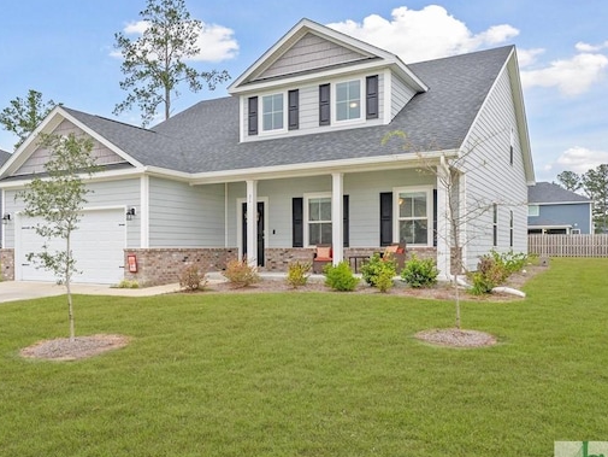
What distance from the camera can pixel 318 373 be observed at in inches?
194

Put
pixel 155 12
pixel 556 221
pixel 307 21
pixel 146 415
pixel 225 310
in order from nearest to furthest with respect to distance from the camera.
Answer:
pixel 146 415
pixel 225 310
pixel 307 21
pixel 155 12
pixel 556 221

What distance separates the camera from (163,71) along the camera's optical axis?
26.6 meters

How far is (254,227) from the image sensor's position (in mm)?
13591

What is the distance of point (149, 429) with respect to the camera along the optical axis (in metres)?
3.63

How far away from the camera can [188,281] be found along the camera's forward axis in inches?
431

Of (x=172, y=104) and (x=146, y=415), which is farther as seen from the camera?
(x=172, y=104)

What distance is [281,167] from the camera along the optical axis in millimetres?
12702

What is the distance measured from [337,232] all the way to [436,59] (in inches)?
323

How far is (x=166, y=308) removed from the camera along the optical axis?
28.6 feet

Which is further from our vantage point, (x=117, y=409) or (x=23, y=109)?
(x=23, y=109)

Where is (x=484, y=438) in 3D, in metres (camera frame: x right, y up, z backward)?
(1.26, -1.46, -3.44)

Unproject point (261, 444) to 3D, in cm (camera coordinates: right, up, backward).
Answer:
(-29, -149, -337)

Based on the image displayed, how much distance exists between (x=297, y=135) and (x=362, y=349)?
9793 mm

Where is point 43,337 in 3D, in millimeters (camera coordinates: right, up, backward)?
(-3627, -1511, -6750)

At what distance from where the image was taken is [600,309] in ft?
27.0

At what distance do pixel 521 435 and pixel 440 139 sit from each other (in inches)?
353

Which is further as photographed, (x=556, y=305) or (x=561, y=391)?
(x=556, y=305)

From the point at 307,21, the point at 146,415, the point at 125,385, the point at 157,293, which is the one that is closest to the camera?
the point at 146,415

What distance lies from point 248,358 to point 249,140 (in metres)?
11.0

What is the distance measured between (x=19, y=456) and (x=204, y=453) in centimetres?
126

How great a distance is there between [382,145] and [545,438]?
9323mm

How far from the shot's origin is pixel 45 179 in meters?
13.6
